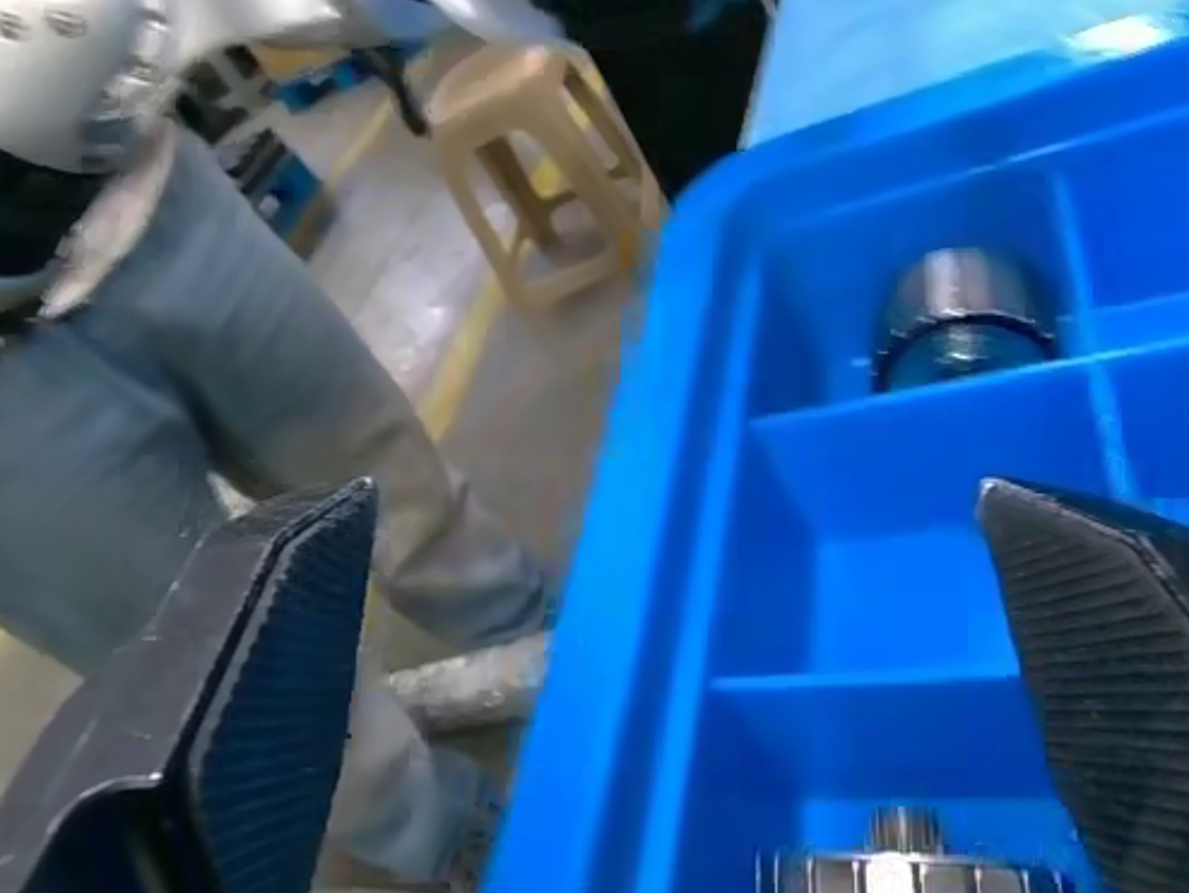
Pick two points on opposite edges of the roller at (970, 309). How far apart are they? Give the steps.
Real size ≈ 2.4 cm
Edge pixels: (885, 327), (1031, 298)
Size in pixels = √((1031 - 885)² + (327 - 298)²) = 149 px
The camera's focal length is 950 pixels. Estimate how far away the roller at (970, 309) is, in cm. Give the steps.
Depth = focal length × real size / size in pixels = 950 × 2.4 / 149 = 15.3 cm
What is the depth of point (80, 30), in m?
0.173
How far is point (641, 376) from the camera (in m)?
0.160
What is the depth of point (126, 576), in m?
0.654
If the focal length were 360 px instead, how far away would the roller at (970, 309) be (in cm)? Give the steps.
Depth = focal length × real size / size in pixels = 360 × 2.4 / 149 = 5.8 cm
